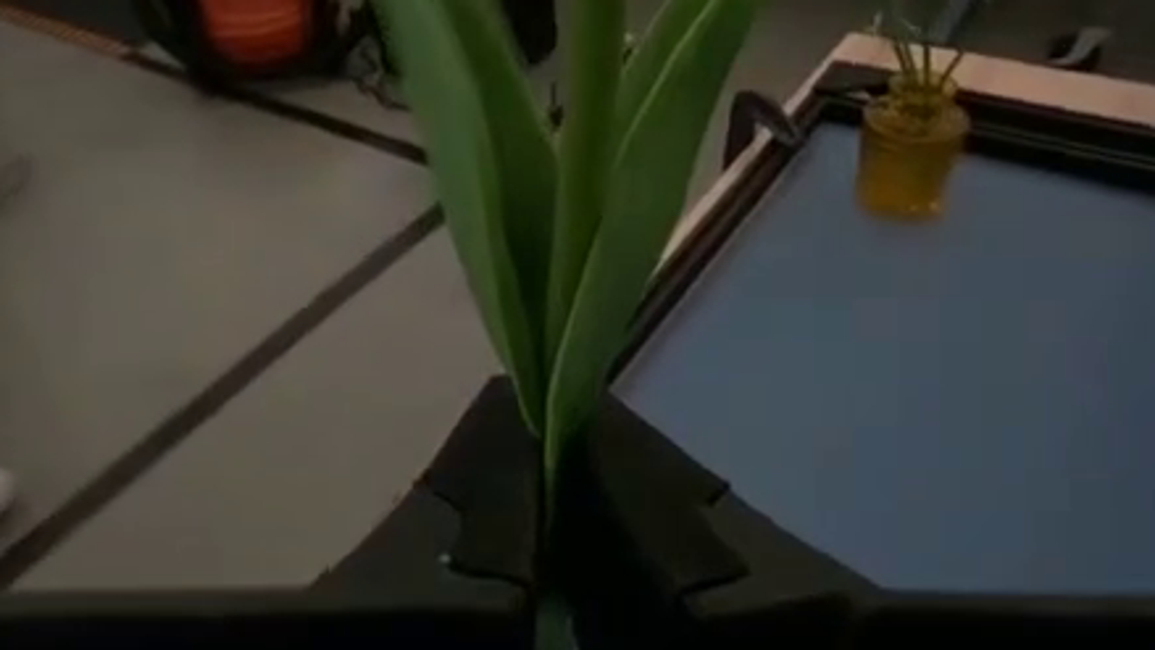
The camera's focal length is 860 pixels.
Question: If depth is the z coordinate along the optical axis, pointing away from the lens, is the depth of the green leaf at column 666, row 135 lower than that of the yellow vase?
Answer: yes

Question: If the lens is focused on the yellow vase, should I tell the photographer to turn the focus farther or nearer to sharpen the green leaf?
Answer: nearer

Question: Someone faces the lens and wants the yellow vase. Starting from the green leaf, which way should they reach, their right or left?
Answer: left

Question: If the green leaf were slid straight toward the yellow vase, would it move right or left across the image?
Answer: right

